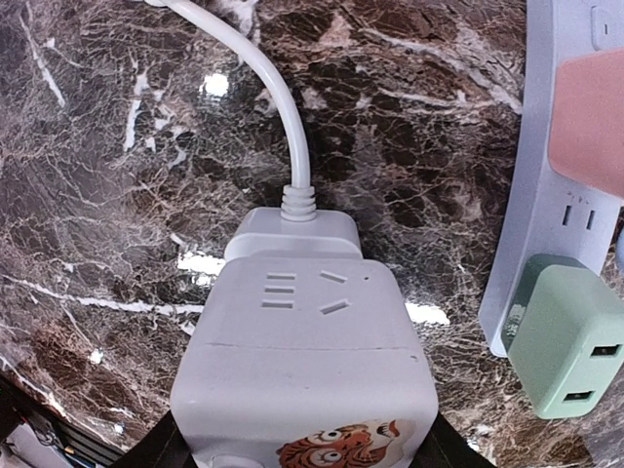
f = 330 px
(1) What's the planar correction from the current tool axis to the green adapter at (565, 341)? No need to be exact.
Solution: right: 0.07 meters and up: 0.03 meters
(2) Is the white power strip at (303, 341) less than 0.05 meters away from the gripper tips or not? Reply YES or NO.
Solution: YES
